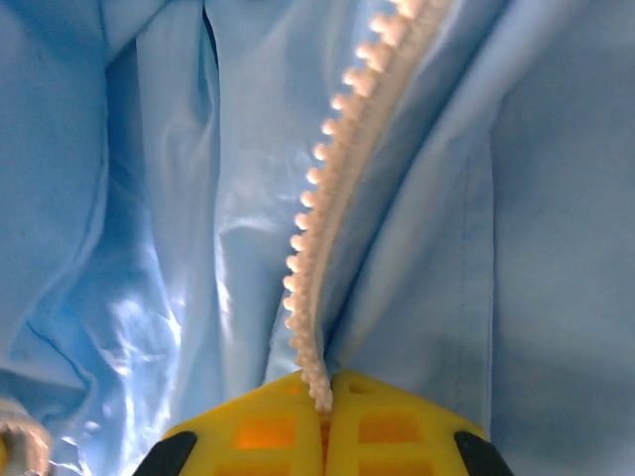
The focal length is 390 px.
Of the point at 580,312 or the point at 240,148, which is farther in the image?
the point at 240,148

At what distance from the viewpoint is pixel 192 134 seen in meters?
0.114

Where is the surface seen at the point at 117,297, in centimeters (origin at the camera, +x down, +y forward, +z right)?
(1.9, 13.5, -7.0)

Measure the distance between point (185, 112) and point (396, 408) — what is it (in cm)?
9.7

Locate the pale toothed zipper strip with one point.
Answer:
(313, 248)

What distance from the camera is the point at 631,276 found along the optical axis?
0.249ft

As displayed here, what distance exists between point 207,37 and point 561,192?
9.9 centimetres

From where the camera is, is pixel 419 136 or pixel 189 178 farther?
pixel 189 178

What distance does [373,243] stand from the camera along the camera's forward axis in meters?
0.092

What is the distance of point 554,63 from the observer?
3.04 inches

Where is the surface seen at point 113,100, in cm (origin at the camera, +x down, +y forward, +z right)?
(-4.6, 12.6, -6.6)

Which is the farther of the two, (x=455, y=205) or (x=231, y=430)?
(x=455, y=205)

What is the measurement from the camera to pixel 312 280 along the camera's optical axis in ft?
0.267

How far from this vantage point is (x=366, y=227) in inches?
3.53

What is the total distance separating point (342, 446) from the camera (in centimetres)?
6.1

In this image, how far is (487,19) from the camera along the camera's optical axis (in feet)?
0.245

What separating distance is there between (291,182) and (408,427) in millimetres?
62

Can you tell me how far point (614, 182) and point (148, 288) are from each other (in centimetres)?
13.1
